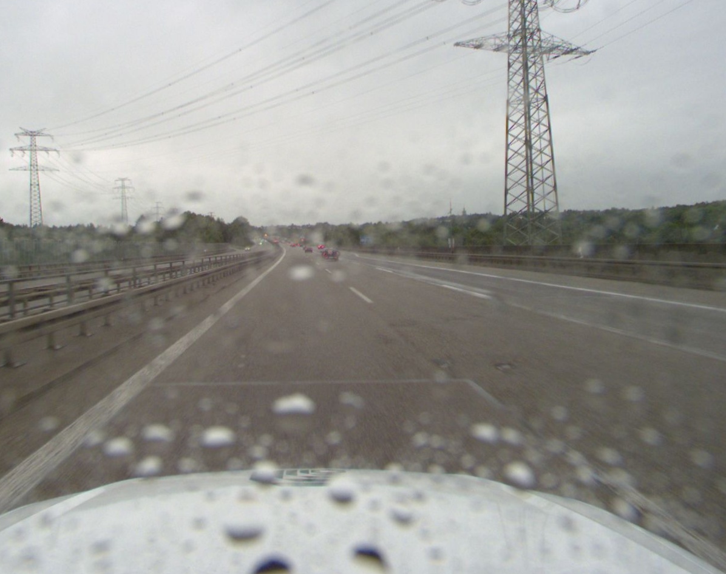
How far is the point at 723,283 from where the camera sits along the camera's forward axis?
68.9ft

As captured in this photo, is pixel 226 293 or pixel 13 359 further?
pixel 226 293

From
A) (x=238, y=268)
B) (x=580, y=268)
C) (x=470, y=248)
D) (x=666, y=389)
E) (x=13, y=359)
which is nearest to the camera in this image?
(x=666, y=389)

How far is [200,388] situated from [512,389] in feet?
10.9

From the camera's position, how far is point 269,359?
810 cm

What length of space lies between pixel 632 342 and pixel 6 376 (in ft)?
28.7

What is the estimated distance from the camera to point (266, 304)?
625 inches

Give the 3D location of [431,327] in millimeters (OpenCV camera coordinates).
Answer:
(1206, 731, 11429)

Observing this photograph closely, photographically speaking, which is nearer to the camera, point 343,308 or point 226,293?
point 343,308

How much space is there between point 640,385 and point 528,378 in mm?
1115

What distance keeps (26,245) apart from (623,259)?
49130 mm

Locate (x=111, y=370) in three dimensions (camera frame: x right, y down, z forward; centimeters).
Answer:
(-325, 105, 728)

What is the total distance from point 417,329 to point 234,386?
5.02 m

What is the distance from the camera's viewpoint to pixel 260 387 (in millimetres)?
6392

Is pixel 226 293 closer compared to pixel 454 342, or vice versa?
pixel 454 342

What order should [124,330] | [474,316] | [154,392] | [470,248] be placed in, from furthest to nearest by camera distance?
[470,248], [474,316], [124,330], [154,392]

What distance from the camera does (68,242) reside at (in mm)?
61345

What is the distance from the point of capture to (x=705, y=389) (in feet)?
22.1

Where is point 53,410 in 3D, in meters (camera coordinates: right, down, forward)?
(-3.00, 1.18, 5.43)

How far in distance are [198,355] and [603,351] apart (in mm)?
5699

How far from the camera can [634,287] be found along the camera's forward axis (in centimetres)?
2107

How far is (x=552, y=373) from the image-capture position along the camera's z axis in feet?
24.2

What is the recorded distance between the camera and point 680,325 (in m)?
11.7
